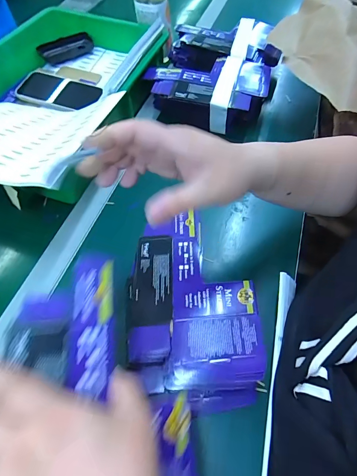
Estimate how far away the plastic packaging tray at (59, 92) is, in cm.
56.4
